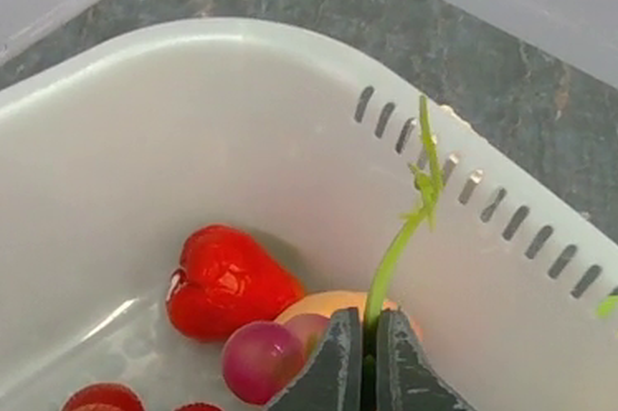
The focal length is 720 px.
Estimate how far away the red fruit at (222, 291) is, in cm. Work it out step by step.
Real span ≈ 5.5 cm
Edge pixels: (183, 334), (262, 249)
Apparent span = √((262 - 183)² + (334 - 249)²) = 116 px
Distance = focal length × real span / apparent span = 720 × 5.5 / 116 = 34.1 cm
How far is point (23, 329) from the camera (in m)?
0.328
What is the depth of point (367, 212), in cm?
33.4
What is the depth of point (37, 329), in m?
0.334
